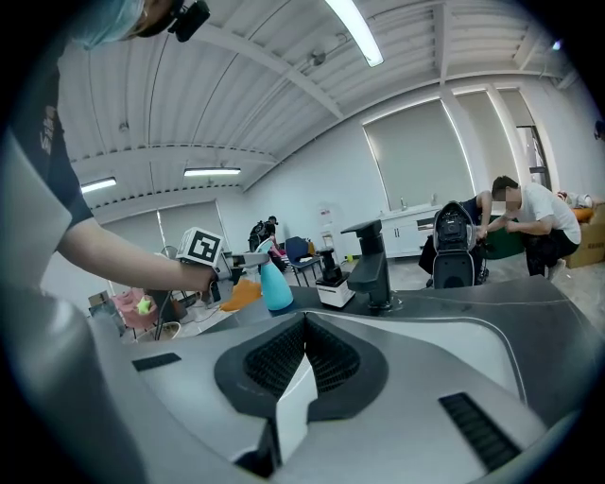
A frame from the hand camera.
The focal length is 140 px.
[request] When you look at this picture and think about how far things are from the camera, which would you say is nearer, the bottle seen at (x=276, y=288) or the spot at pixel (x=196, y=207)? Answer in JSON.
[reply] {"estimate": "bottle seen at (x=276, y=288)"}
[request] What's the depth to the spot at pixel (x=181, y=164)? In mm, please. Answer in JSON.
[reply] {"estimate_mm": 2181}
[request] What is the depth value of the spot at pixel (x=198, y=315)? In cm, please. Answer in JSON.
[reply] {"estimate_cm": 211.5}
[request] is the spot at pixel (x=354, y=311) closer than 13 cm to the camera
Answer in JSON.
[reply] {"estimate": false}
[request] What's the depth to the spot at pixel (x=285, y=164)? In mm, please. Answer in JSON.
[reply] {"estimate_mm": 3434}
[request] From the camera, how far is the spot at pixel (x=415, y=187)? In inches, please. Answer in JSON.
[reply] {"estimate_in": 79.7}
